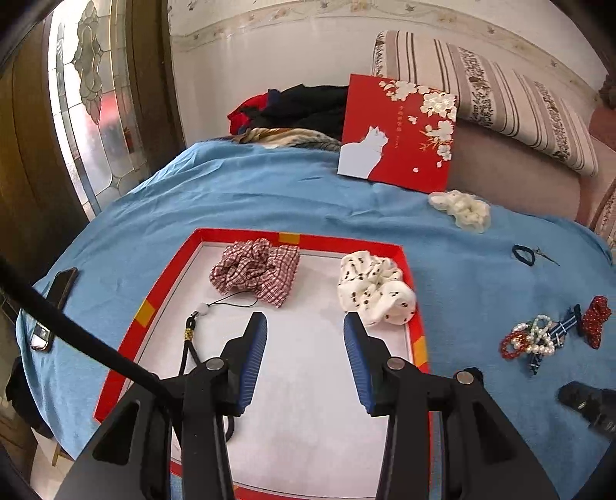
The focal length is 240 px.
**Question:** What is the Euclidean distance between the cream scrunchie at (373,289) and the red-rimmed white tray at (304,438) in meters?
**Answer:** 0.136 metres

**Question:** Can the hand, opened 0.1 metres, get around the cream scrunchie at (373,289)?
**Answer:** Yep

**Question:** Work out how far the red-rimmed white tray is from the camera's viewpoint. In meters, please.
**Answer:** 0.138 metres

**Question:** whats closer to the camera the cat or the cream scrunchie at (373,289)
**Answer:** The cream scrunchie

